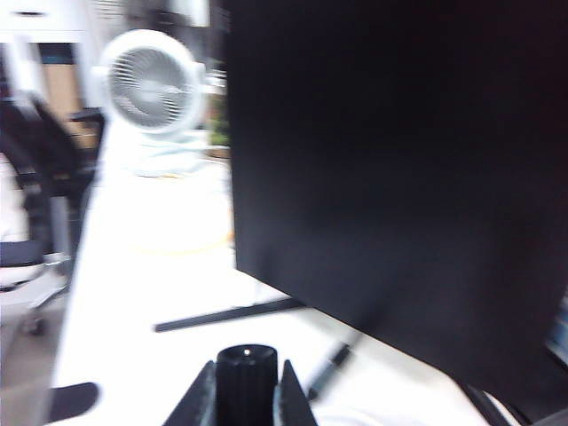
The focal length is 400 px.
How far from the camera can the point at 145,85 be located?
90.0 cm

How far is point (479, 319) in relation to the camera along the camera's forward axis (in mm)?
355

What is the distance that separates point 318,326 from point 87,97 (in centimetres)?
283.4

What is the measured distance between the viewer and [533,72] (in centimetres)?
25.8

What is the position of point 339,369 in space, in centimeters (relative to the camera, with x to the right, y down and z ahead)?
(5.7, 18.0, 46.0)

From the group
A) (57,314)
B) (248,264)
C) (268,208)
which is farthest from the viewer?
(57,314)

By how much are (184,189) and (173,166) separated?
8.2cm

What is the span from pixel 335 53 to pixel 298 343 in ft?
1.10

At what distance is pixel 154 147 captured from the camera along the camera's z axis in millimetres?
966

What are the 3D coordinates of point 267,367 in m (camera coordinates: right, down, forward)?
(-0.005, 0.033, 0.085)

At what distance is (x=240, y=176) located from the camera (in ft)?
1.54

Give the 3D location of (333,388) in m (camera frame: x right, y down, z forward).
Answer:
(0.048, 0.192, 0.439)

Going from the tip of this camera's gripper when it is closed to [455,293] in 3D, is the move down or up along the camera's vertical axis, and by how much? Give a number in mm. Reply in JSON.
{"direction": "down", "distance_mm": 35}

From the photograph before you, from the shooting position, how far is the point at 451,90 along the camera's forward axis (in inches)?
11.52

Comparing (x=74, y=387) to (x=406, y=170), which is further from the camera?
(x=74, y=387)

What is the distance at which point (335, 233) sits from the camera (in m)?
0.42

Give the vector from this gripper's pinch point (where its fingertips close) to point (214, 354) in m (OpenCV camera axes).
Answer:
(-0.079, 0.131, 0.380)

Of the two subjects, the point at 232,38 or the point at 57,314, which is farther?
the point at 57,314

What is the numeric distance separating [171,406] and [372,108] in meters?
0.35

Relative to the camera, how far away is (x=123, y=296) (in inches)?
22.08

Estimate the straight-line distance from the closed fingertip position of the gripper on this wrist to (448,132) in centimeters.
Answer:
26.5

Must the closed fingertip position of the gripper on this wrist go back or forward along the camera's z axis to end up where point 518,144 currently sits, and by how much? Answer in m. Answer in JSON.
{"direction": "forward", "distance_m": 0.183}

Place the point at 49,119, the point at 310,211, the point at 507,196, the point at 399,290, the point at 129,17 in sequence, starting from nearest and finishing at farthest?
the point at 507,196 → the point at 399,290 → the point at 310,211 → the point at 49,119 → the point at 129,17

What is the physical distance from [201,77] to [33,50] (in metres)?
2.32

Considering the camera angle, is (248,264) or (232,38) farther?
(248,264)

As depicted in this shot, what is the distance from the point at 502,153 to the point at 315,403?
30.2cm

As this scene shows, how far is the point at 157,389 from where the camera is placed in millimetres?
432
